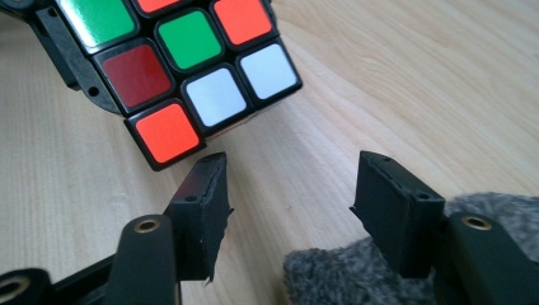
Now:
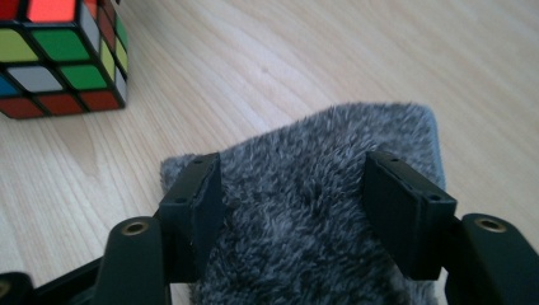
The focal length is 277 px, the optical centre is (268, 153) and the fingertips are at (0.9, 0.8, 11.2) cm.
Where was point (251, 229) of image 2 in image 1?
out of view
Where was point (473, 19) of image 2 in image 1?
out of view
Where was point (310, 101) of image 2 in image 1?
[443, 192]
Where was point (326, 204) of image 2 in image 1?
out of view
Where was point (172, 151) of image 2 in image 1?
[303, 235]
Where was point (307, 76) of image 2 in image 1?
[437, 166]
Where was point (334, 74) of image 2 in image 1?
[466, 164]
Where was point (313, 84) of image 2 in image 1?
[445, 175]
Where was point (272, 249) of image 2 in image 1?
out of view
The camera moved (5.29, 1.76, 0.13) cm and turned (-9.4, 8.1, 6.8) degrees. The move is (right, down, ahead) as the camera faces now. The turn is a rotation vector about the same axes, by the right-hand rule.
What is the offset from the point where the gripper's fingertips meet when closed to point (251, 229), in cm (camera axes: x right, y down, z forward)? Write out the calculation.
Same point in image 1: out of view, so can't triangulate
Depth ≈ 10.4 cm
Right of the camera = (x − centre x) × depth ÷ focal length = (251 − 268) × 10.4 ÷ 277 = -0.6 cm
Down from the camera = (y − centre y) × depth ÷ focal length = (229 − 153) × 10.4 ÷ 277 = 2.9 cm
Offset = (right, down, depth) − fingertips = (-0.6, 2.9, 10.4) − (0.9, 0.8, 11.2) = (-1.5, 2.1, -0.8) cm
Between the fingers? maybe
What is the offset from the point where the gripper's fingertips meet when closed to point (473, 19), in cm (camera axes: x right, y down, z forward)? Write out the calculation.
Same point in image 1: out of view, so can't triangulate
Depth ≈ 22.2 cm
Right of the camera ≈ 16.6 cm
Down from the camera ≈ -10.8 cm
Offset = (right, down, depth) − fingertips = (16.6, -10.8, 22.2) − (0.9, 0.8, 11.2) = (15.7, -11.6, 11.0) cm
Between the fingers? no
